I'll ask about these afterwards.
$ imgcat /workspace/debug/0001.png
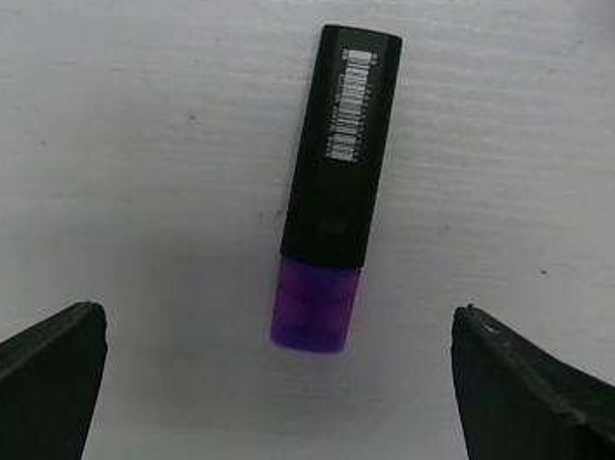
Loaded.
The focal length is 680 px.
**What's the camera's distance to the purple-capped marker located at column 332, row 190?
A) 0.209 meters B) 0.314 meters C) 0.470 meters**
A

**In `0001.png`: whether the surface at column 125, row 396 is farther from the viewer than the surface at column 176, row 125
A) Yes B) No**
A

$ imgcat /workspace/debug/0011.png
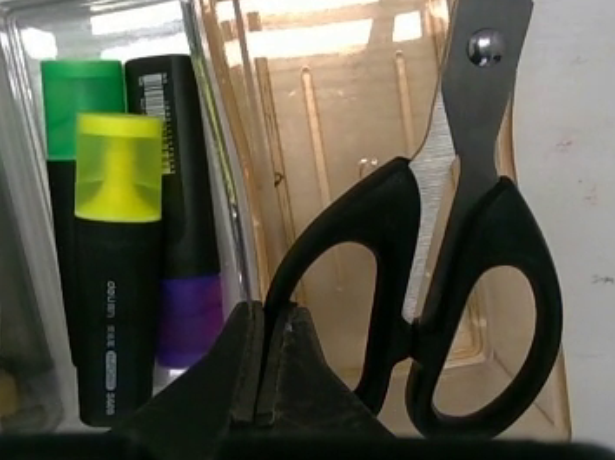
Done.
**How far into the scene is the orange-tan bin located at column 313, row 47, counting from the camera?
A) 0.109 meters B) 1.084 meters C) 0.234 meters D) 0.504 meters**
C

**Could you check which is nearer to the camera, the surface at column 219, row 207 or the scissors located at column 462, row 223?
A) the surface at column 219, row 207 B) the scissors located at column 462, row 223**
B

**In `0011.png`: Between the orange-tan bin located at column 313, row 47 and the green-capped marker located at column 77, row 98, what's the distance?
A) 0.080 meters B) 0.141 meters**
A

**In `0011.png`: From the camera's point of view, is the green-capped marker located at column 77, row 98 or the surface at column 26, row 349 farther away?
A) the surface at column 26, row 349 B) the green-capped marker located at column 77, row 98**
A

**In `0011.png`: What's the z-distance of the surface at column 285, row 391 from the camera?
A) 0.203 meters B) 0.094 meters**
B

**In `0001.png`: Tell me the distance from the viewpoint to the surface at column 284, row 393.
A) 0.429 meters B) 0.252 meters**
B

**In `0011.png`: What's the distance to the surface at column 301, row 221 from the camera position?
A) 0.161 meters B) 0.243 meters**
B

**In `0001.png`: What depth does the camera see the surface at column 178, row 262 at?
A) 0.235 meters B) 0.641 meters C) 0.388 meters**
A

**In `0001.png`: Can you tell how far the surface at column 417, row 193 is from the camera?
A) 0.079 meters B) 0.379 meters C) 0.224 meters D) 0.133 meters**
C

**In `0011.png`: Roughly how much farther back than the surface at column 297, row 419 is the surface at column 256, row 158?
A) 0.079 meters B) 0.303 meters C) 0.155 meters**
C

